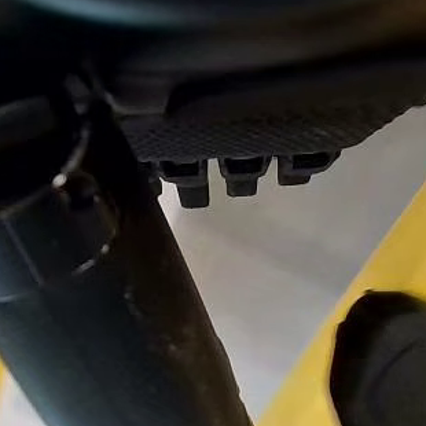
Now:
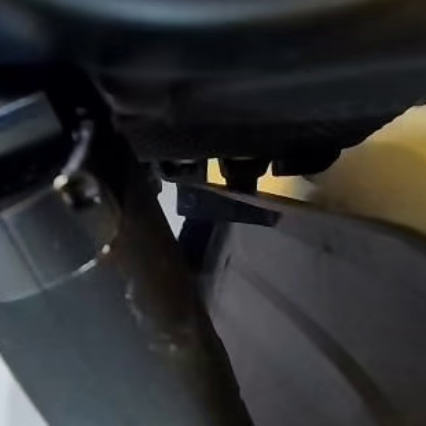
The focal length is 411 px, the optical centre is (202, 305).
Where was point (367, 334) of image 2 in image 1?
out of view
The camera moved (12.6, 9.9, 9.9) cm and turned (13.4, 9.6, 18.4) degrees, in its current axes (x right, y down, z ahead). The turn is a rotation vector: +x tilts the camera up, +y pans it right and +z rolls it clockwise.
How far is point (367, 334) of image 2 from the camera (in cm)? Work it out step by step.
Same point in image 1: out of view, so can't triangulate
Depth: about 10.1 cm
